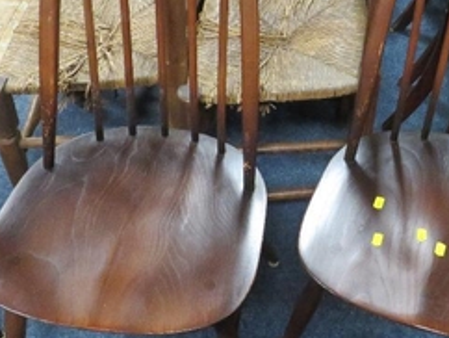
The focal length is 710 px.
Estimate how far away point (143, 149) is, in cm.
120.4
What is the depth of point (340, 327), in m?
1.447
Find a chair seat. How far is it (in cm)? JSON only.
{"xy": [127, 236], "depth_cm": 106.2}
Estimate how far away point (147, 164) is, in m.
1.176
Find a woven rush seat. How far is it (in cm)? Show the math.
Pixel: (290, 41)
Opposite edges: (199, 60), (366, 25)
Apparent span = sqrt((366 - 199)^2 + (60 - 25)^2) = 171 px
Actual span: about 34.7 cm
Depth = focal length * actual span / apparent span = 710 * 34.7 / 171 = 144.1 cm
